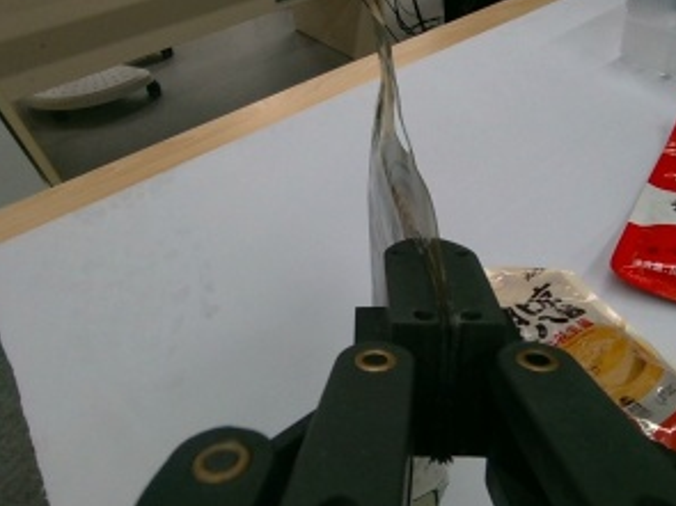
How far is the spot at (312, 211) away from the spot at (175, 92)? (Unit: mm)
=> 1668mm
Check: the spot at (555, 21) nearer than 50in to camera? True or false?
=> true
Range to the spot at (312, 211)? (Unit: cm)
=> 40.6cm
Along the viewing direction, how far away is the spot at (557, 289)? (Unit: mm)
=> 314mm
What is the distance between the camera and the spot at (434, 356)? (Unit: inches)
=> 3.2in
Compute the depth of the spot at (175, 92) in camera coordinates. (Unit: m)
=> 1.869m
